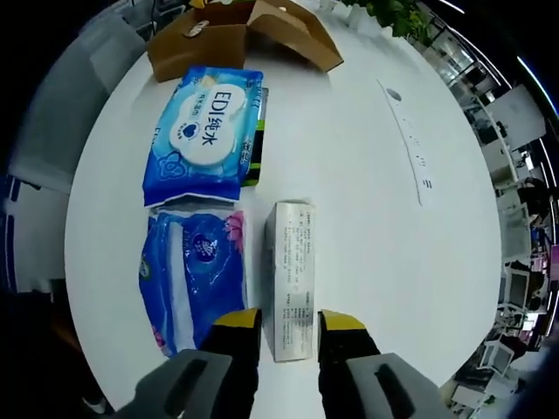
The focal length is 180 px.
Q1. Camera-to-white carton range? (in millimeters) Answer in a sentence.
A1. The camera is 117 millimetres from the white carton.

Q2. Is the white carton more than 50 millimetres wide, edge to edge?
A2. No.

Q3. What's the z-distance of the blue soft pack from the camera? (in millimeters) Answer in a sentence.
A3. I'd say 106 millimetres.

